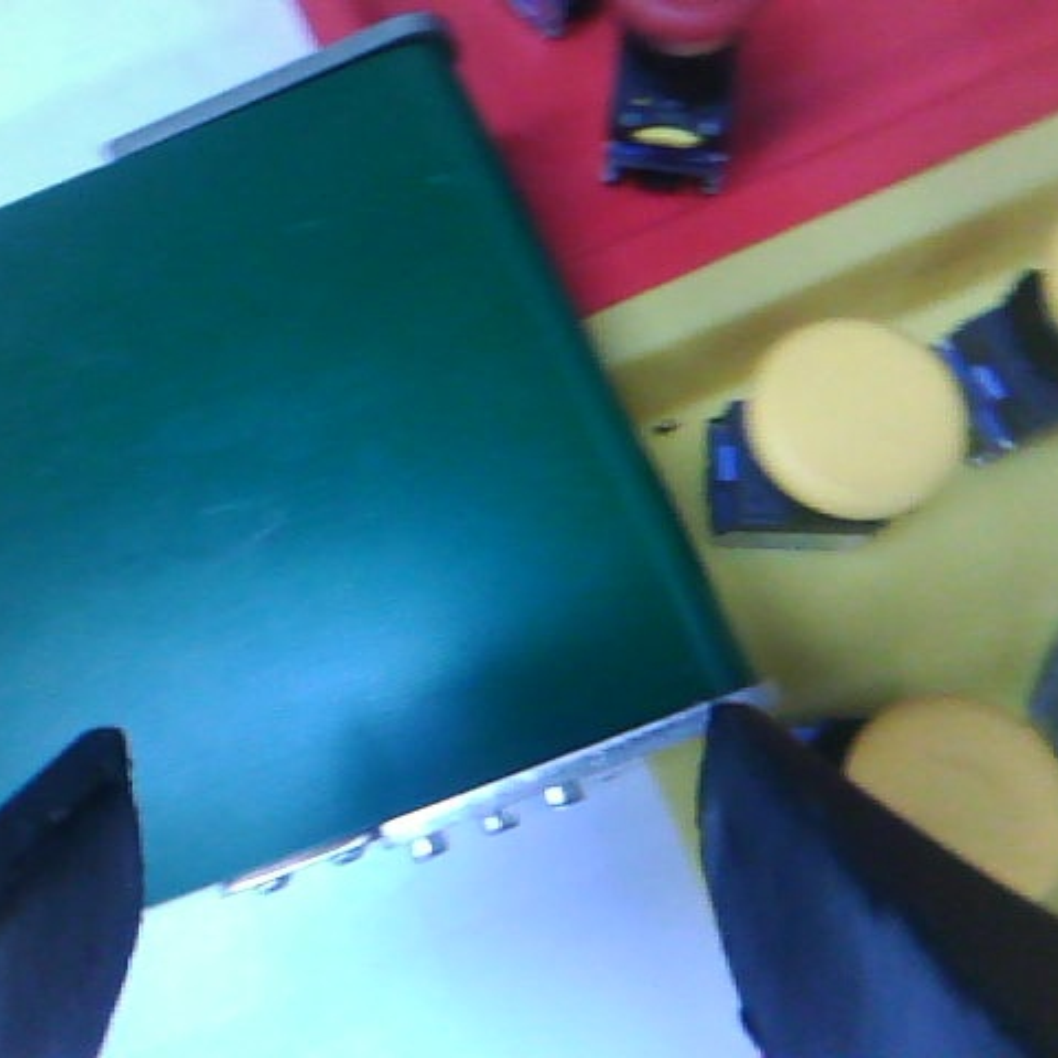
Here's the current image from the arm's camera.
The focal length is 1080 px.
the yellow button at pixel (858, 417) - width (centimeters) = 3.9
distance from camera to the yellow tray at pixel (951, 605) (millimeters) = 269
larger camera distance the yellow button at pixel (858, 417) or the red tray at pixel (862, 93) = red tray
